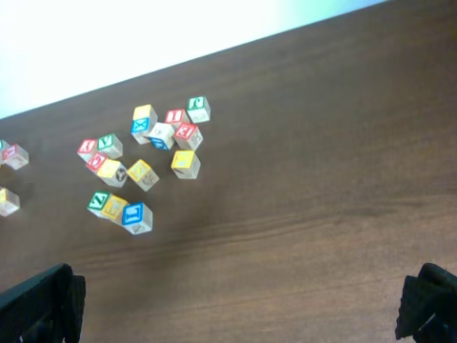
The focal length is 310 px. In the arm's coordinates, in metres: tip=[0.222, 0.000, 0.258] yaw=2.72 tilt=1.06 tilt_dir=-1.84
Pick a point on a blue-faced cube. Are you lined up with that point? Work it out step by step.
Blue-faced cube: at (137, 220)
Spot straight below the gripper: below the image
Gap right in the image ≈ -0.190 m
Gap up in the image ≈ 0.157 m
Image right, in the arm's axes = (cos(yaw), sin(yaw)) = (cos(2.72), sin(2.72)) = (-0.912, 0.409)
Image up, in the arm's axes = (-sin(yaw), cos(yaw)) = (-0.409, -0.912)
Move = gap right · image right + gap up · image up = -0.190 · (-0.912, 0.409) + 0.157 · (-0.409, -0.912) = (0.109, -0.221) m
Target = tip + move = (0.222, 0.000) + (0.109, -0.221) = (0.331, -0.221) m
Length of the move = √(0.109² + (-0.221)²) = 0.246 m
Lined up (within 0.02 m)? 0.246 ≥ 0.02, so no
